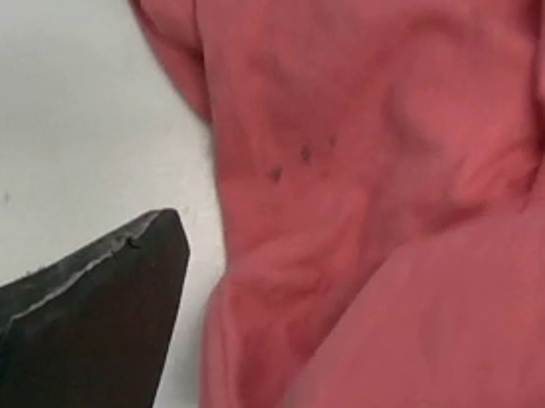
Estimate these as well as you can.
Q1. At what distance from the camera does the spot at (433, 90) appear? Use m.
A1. About 0.292 meters

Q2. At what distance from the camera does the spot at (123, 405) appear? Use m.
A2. About 0.127 meters

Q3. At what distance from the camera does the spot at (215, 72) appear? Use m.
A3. About 0.317 meters

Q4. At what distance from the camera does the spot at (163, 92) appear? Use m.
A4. About 0.333 meters

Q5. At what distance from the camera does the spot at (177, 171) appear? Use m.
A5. About 0.331 meters

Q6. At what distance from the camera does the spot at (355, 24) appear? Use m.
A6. About 0.300 meters

